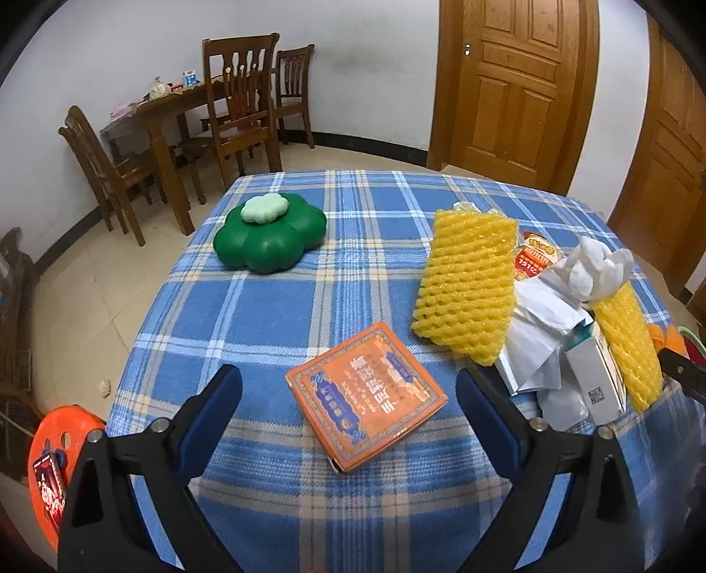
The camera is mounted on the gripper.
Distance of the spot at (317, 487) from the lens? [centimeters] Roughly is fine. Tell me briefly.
10 cm from the camera.
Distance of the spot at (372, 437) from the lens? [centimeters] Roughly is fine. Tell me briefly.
9 cm from the camera.
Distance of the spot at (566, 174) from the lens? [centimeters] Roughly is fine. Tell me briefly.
115 cm from the camera.
